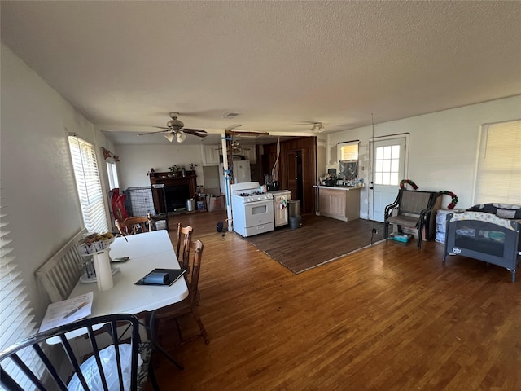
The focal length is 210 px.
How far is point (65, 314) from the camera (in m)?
1.196
